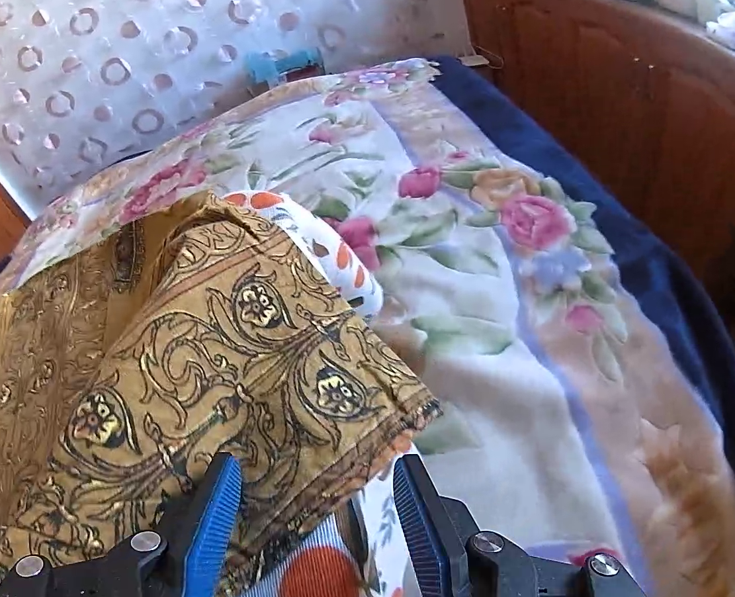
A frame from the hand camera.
- Can you tell if point (594, 395) is more than 0.2 meters away from the camera?
- Yes
- depth of point (259, 22)
Roughly is fine. Tell me briefly.
- The camera is separated from point (259, 22) by 1.4 meters.
- Please report the distance between the lens and point (262, 21). Roughly is fine. Tell me briefly.
- Seen from the camera, point (262, 21) lies at a depth of 1.4 meters.
- Tell me which of point (143, 48) and point (167, 102) sits nearer to the lens. Tell me briefly.
- Of point (167, 102) and point (143, 48), the one nearer the lens is point (143, 48).
- Depth check: is point (397, 94) in front of point (640, 251) from the camera's point of view?
- No
